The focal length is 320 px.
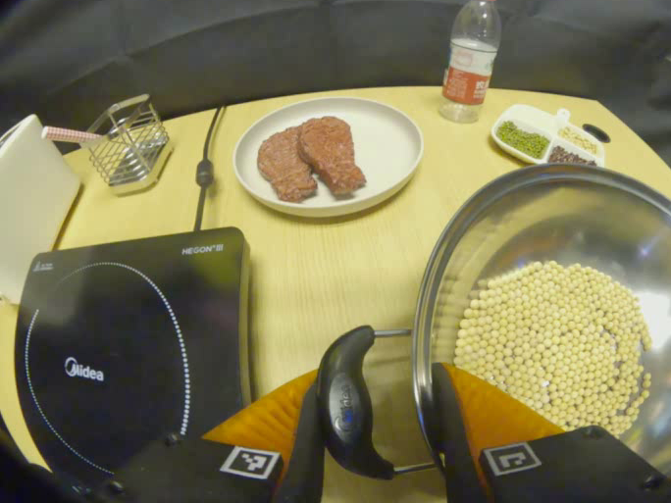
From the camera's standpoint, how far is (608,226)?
0.578 feet

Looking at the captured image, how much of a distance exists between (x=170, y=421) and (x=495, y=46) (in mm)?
518

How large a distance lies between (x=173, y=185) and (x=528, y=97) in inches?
23.68

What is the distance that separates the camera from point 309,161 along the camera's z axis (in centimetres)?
31.4

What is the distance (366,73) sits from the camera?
43.1cm

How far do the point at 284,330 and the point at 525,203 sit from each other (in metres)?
0.203

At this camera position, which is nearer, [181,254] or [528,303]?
[528,303]

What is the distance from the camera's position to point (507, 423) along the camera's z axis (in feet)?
0.256

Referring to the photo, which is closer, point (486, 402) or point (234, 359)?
point (486, 402)

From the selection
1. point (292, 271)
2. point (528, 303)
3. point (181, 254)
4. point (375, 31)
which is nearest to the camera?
point (528, 303)

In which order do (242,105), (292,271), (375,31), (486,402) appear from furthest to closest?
(242,105) → (375,31) → (292,271) → (486,402)

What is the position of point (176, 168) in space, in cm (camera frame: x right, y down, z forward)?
(-21.8, -12.1, 37.0)

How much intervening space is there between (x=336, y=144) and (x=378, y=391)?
28.2 cm

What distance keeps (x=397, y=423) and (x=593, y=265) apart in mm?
205

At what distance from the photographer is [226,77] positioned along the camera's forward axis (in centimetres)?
40.4

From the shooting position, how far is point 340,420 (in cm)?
10.3

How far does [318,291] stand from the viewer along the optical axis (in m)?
0.254

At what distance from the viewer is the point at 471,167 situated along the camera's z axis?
32.4 cm

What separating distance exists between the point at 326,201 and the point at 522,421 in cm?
26.9

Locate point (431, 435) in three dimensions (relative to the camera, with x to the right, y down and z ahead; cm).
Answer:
(3.3, 8.0, 9.6)

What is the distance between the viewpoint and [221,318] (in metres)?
0.192

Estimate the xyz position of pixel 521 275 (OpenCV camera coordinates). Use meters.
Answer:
(0.131, 0.021, 0.196)

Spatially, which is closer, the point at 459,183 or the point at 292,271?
the point at 292,271
